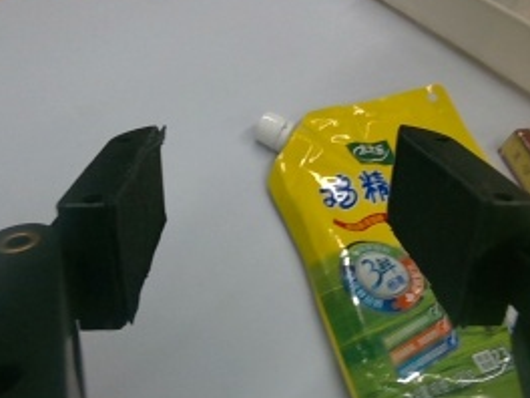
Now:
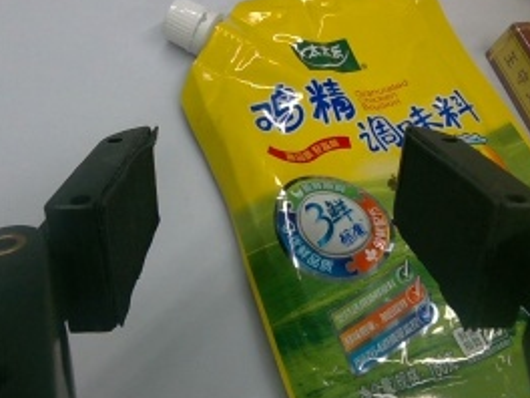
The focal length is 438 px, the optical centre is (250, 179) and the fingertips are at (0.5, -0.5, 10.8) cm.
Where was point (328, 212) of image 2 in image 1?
[378, 266]
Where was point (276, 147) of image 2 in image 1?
[338, 219]
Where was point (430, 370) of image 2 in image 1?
[456, 382]
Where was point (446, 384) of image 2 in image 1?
[470, 392]
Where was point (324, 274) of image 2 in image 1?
[376, 309]
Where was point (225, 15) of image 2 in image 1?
[299, 123]
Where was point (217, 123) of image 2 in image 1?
[296, 202]
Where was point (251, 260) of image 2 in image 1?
[323, 299]
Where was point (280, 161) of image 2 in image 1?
[341, 229]
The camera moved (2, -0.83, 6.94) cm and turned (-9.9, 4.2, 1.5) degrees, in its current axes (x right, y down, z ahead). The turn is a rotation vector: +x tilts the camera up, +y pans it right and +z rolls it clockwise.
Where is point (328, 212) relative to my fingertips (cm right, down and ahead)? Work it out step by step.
Same point in image 1: (378, 266)
Lens distortion: small
Corrected for the turn = (378, 266) rotated by (9.9, -4.2, -1.5) degrees = (343, 185)
Disparity in y = 185 - 212 = -27 px
Pixels from centre = 185 - 179 = 6 px
Depth = (focal length * move down - pixels from centre * move ahead) / disparity = (438 * (-0.83) - 6 * 6.94) / (-27) = (-363.54 - 41.64) / (-27) = -405.18 / (-27) = 15.0 cm
Right of the camera = (x - centre x) * depth / focal length = (328 - 250) * 15.0 / 438 = 2.7 cm
Down from the camera = (y - centre y) * depth / focal length = (212 - 179) * 15.0 / 438 = 1.1 cm
Offset = (right, down, depth) - fingertips = (2.7, 1.1, 15.0) - (0.5, -0.5, 10.8) = (2.2, 1.6, 4.2) cm
Between the fingers? no
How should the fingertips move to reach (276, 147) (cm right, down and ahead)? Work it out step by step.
Same point in image 1: (338, 219)
Lens distortion: small
Corrected for the turn = (338, 219) rotated by (9.9, -4.2, -1.5) degrees = (305, 141)
Disparity in x = 305 - 276 = 29 px
Pixels from centre = 305 - 250 = 55 px
Depth = (focal length * move right - pixels from centre * move ahead) / disparity = (438 * 2 - 55 * 6.94) / 29 = (876 - 381.7) / 29 = 494.3 / 29 = 17.0 cm
Right of the camera = (x - centre x) * depth / focal length = (276 - 250) * 17.0 / 438 = 1.0 cm
Down from the camera = (y - centre y) * depth / focal length = (147 - 179) * 17.0 / 438 = -1.2 cm
Offset = (right, down, depth) - fingertips = (1.0, -1.2, 17.0) - (0.5, -0.5, 10.8) = (0.5, -0.7, 6.2) cm
Between the fingers? no
